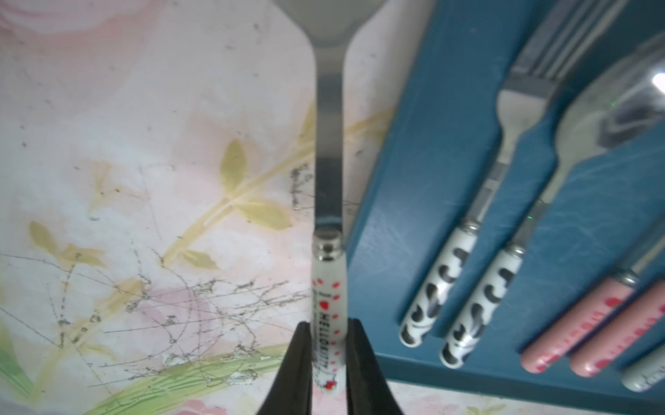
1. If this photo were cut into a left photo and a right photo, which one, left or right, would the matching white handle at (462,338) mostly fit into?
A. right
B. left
A. right
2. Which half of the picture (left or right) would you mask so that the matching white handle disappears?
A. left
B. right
B. right
